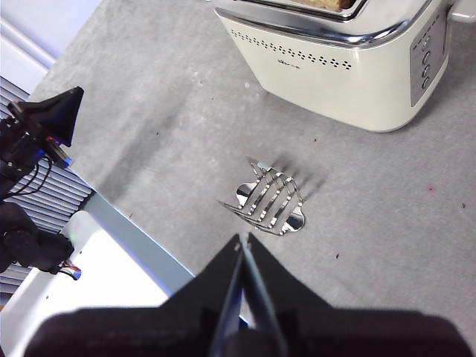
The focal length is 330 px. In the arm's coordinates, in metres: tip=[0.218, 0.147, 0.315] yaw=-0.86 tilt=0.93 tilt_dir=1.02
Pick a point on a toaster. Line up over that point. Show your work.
Toaster: at (362, 65)
Spot straight below the gripper: (343, 327)
Gap right in the image ≈ 0.062 m
Gap up in the image ≈ 0.209 m
Image right, in the arm's axes = (cos(yaw), sin(yaw)) = (cos(-0.86), sin(-0.86)) = (0.652, -0.758)
Image up, in the arm's axes = (-sin(yaw), cos(yaw)) = (0.758, 0.652)
Move = gap right × image right + gap up × image up = 0.062 × (0.652, -0.758) + 0.209 × (0.758, 0.652) = (0.199, 0.089) m
New position = tip + move = (0.218, 0.147) + (0.199, 0.089) = (0.417, 0.236) m
Length of the move = √(0.199² + 0.089²) = 0.218 m
Lined up to begin with (within 0.02 m)? 0.218 ≥ 0.02, so no
